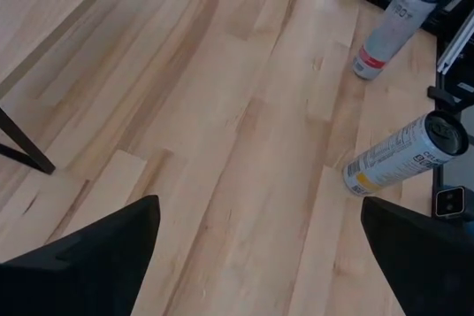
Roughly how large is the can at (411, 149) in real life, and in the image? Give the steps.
True size ~ 15.8 cm
Endpoints: (345, 183), (462, 125)
Size in pixels = sqrt((462 - 345)**2 + (183 - 125)**2) = 131 px
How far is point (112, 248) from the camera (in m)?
0.073
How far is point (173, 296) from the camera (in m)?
0.320
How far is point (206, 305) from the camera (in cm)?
32.5
